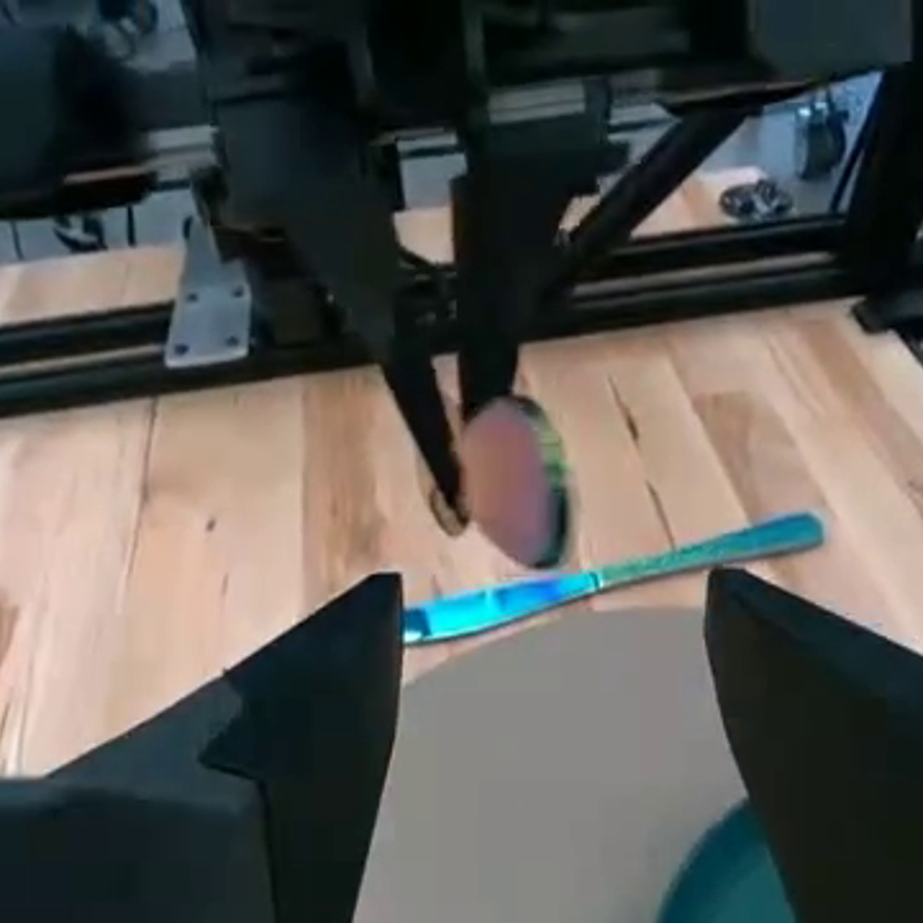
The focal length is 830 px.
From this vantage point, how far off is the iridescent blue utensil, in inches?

15.2 inches from the camera.

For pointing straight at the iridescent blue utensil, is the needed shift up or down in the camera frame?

Shift down, then it points at the iridescent blue utensil.

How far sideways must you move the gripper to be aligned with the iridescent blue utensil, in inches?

It's 0.7 inches to the left.

